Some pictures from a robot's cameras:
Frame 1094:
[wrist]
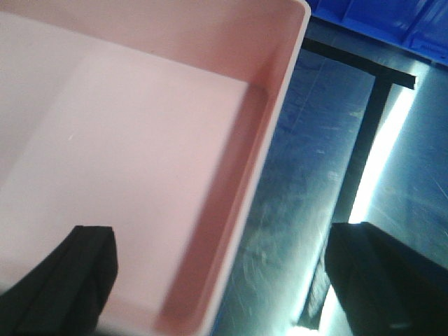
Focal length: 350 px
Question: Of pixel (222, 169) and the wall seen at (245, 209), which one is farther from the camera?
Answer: pixel (222, 169)

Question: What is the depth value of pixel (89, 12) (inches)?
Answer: 13.1

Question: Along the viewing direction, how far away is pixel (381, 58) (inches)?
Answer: 14.6

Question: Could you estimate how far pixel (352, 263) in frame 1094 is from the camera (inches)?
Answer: 3.7

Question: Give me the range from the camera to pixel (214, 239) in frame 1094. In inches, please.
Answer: 10.7

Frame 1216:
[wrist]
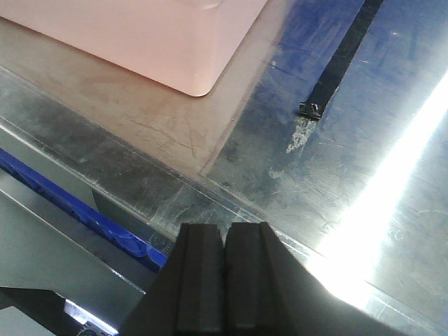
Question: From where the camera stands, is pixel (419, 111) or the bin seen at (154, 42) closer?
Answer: bin seen at (154, 42)

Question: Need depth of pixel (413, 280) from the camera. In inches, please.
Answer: 8.1

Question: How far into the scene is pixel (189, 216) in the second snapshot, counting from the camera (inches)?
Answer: 8.6

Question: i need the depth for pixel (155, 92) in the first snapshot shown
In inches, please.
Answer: 13.0

